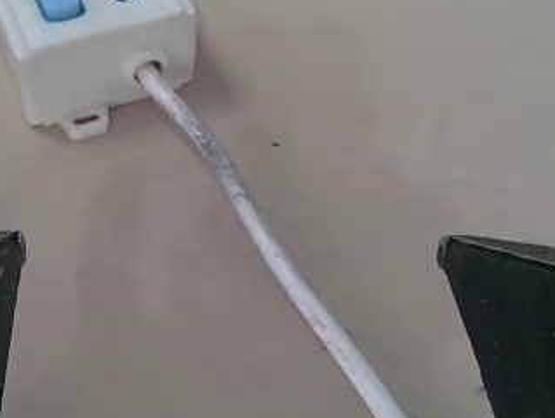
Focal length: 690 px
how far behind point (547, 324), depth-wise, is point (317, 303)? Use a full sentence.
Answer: From the viewpoint, point (317, 303) is farther than point (547, 324) by approximately 101 mm.
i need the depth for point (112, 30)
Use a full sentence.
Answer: Along the camera's viewing axis, point (112, 30) is 194 mm out.
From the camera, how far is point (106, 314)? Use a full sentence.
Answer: Point (106, 314) appears at a camera distance of 185 mm.
